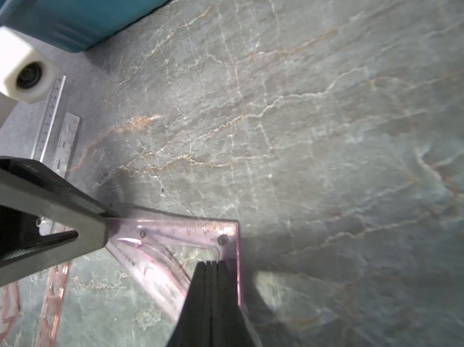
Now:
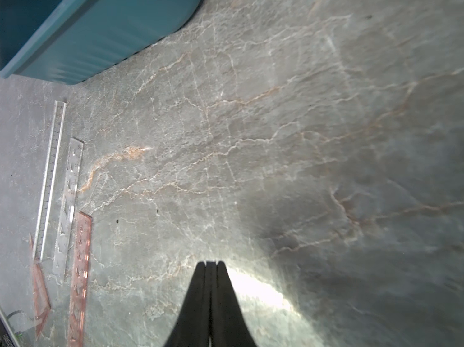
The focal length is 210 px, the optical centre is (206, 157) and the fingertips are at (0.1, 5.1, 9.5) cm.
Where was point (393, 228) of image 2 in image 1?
out of view
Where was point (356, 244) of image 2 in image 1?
[462, 226]
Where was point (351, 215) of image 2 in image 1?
[452, 184]
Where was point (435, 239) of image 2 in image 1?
out of view
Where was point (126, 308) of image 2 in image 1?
[112, 313]
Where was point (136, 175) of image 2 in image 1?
[139, 148]
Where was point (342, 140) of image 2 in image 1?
[436, 84]
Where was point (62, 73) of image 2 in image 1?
[65, 33]
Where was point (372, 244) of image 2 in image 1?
out of view
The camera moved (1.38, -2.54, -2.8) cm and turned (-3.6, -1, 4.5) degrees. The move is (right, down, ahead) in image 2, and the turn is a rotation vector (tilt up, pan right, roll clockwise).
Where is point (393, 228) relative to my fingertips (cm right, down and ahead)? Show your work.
Match in image 1: out of view, so can't triangulate
Estimated depth ≈ 8.3 cm
Right of the camera ≈ 7.4 cm
Down from the camera ≈ 2.6 cm
From the fingertips = (right, down, depth) - fingertips = (7.4, 2.6, 8.3) - (0.1, 5.1, 9.5) = (7.3, -2.5, -1.2) cm
If I closed now, would that point be between the fingertips? no
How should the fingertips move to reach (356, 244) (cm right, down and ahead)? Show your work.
Match in image 1: (462, 226)
Lens distortion: small
Without the rotation = (462, 226) rotated by (3.6, 1, -4.5) degrees = (471, 193)
Parallax in x = 471 - 356 = 115 px
Pixels from centre = 471 - 206 = 265 px
Depth = (focal length · move right - pixels from centre · move ahead) / parallax = (210 · 1.38 - 265 · (-2.8)) / 115 = (289.8 - (-742)) / 115 = 1031.8 / 115 = 9.0 cm
Right of the camera ≈ 6.4 cm
Down from the camera ≈ 3.5 cm
From the fingertips = (right, down, depth) - fingertips = (6.4, 3.5, 9.0) - (0.1, 5.1, 9.5) = (6.3, -1.6, -0.5) cm
If I closed now, would that point be between the fingertips? no
